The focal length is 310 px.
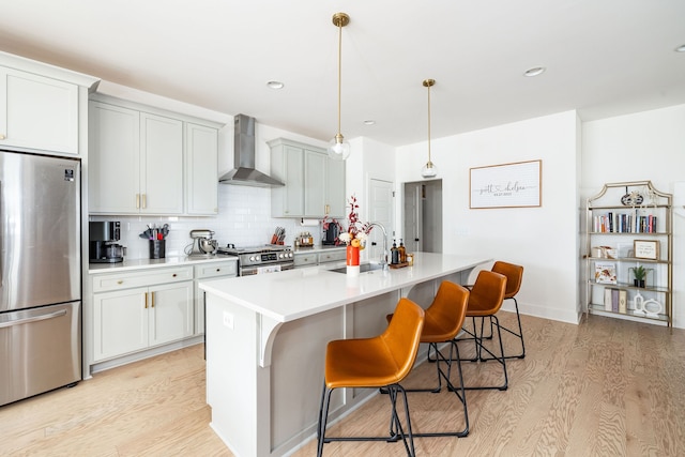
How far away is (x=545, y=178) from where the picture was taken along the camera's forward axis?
13.5 ft

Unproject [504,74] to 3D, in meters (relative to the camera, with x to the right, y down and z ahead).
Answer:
(1.52, -1.45, 2.93)

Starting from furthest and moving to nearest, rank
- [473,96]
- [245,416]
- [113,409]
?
[473,96]
[113,409]
[245,416]

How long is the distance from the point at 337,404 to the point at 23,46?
357 cm

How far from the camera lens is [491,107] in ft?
12.4

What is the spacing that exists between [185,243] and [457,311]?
10.1 feet

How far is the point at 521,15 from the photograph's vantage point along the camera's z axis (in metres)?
2.11

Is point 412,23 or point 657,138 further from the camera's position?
point 657,138

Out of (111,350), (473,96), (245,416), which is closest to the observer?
(245,416)

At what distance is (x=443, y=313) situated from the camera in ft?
7.22

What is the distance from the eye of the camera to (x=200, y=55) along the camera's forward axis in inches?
102

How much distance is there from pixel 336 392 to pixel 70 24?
3.10m

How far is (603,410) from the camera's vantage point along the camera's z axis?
210 centimetres

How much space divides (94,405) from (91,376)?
1.69 feet

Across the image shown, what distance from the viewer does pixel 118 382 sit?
251 cm

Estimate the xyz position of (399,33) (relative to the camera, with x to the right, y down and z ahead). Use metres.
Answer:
(0.42, -1.44, 2.31)

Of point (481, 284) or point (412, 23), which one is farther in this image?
point (481, 284)

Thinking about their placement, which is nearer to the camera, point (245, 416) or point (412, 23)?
point (245, 416)

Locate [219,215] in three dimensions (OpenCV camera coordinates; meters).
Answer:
(-1.55, -0.16, 3.96)

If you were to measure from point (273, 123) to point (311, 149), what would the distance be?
2.19 feet

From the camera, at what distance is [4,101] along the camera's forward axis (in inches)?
85.4

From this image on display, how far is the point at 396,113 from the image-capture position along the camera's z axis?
400 cm

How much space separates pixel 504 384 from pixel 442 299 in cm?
90
